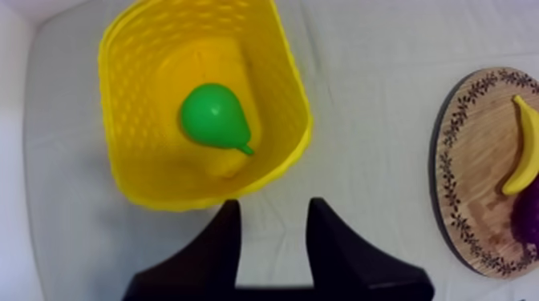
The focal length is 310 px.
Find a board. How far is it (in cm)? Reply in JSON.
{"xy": [476, 147], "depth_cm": 36.6}
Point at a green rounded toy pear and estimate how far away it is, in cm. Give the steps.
Position in the image: (212, 116)
Endpoints: (181, 107), (246, 122)
Span in pixels = sqrt((246 - 181)^2 + (122 - 107)^2) = 67 px
Real span: about 7.5 cm
Distance = focal length * real span / span in pixels = 310 * 7.5 / 67 = 34.7 cm
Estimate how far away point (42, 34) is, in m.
0.42
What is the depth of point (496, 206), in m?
0.35
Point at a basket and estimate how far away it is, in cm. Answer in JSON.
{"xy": [180, 44], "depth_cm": 37.3}
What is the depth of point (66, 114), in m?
0.40
